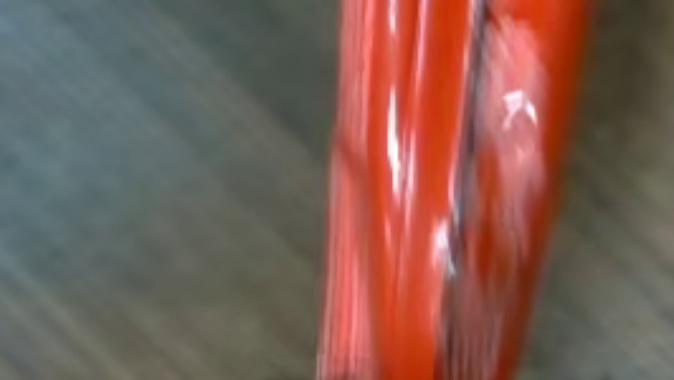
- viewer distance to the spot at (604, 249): 4.7 inches.
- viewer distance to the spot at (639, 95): 4.4 inches.
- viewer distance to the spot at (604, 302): 4.7 inches.
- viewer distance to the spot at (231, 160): 5.1 inches.
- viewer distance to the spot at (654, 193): 4.5 inches.
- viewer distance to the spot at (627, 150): 4.5 inches.
